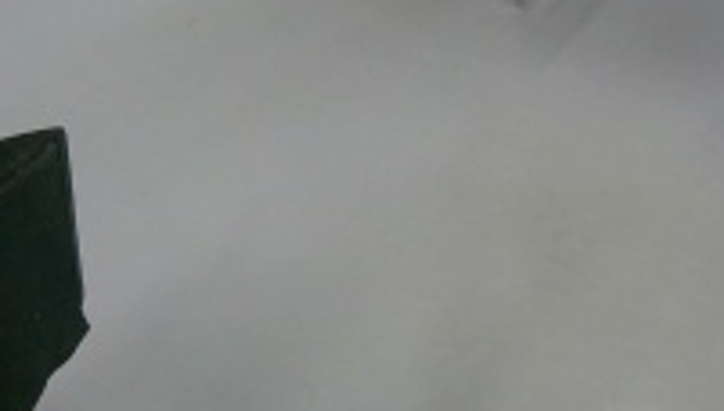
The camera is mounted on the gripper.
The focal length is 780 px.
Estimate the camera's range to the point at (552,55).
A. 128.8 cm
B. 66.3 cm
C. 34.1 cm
C.
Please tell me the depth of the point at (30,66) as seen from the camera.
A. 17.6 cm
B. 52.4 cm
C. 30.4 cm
C.
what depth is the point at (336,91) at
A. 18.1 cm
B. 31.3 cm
B.
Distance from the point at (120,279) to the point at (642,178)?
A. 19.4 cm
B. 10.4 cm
A.
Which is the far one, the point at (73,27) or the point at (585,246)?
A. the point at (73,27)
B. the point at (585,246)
A.
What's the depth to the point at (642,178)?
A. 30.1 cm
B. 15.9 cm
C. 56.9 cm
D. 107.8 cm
A.
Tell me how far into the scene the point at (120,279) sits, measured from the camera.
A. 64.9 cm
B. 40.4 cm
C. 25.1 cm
C.
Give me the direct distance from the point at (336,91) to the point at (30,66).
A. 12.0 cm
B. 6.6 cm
A.
